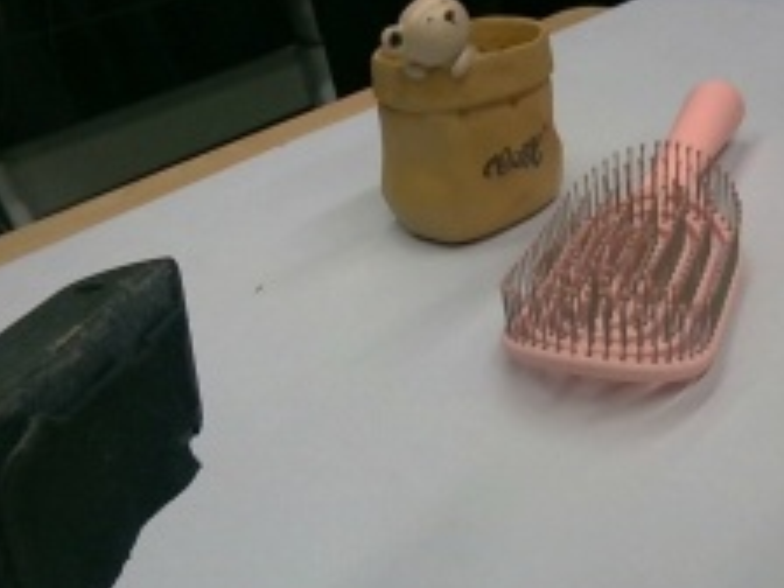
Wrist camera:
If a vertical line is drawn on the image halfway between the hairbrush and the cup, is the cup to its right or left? left
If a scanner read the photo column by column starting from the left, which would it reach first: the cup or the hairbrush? the cup
